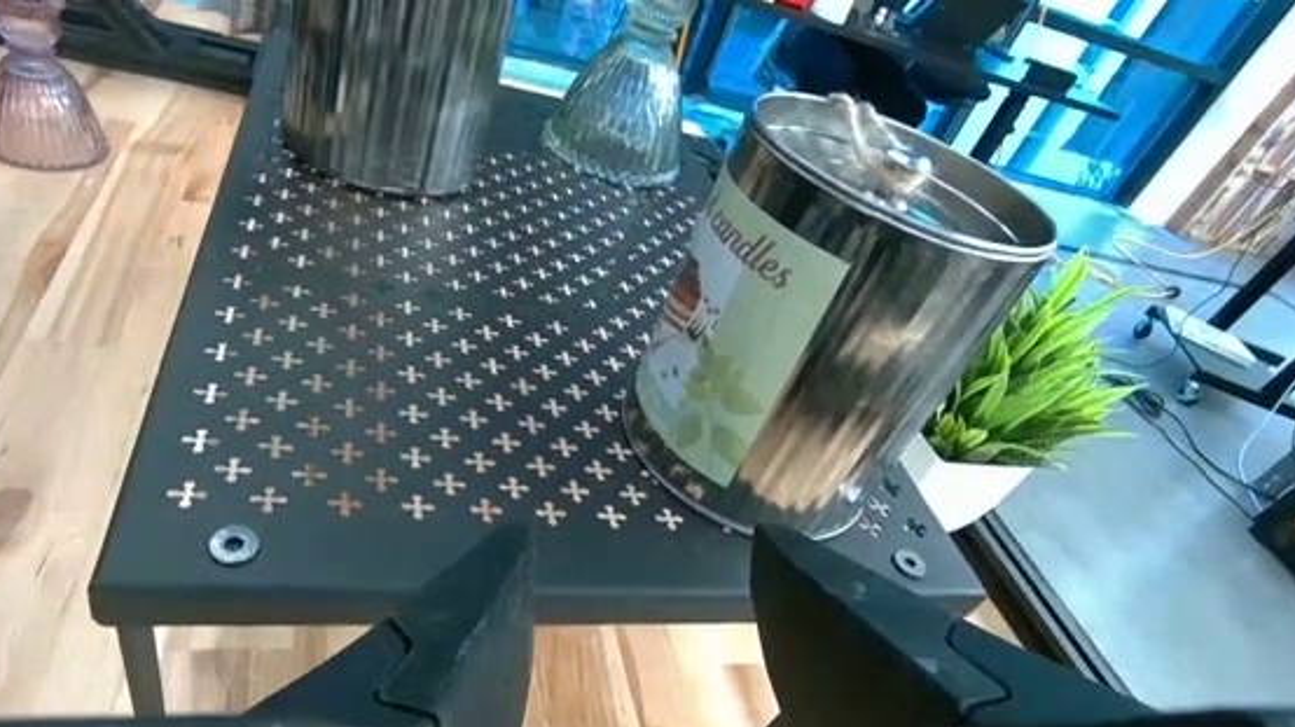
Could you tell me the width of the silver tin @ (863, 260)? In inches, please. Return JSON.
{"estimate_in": 2.6}
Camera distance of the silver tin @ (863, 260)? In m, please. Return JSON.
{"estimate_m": 0.151}
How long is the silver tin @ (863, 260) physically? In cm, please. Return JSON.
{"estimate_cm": 11.4}
